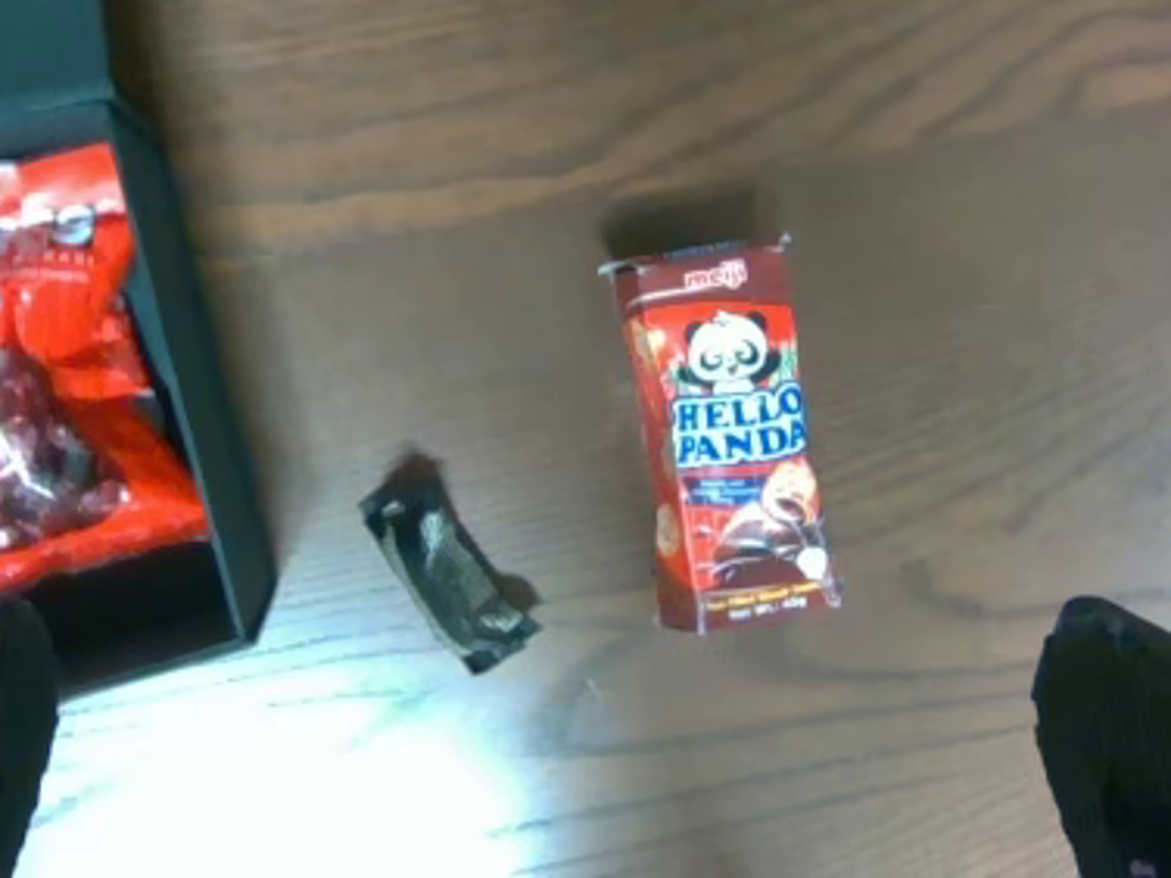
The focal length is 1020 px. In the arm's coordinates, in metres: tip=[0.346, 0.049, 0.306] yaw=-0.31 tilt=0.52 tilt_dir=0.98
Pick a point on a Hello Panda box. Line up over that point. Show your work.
Hello Panda box: at (708, 303)
Spot straight below the gripper: (420, 456)
Error right in the image ≈ 0.104 m
Error up in the image ≈ 0.060 m
Image right, in the arm's axes = (cos(yaw), sin(yaw)) = (cos(-0.31), sin(-0.31)) = (0.952, -0.305)
Image up, in the arm's axes = (-sin(yaw), cos(yaw)) = (0.305, 0.952)
Move = error right · image right + error up · image up = 0.104 · (0.952, -0.305) + 0.060 · (0.305, 0.952) = (0.117, 0.025) m
New position = tip + move = (0.346, 0.049) + (0.117, 0.025) = (0.463, 0.074) m
Length of the move = √(0.117² + 0.025²) = 0.120 m
Lined up before moving (within 0.02 m)? 0.120 ≥ 0.02, so no
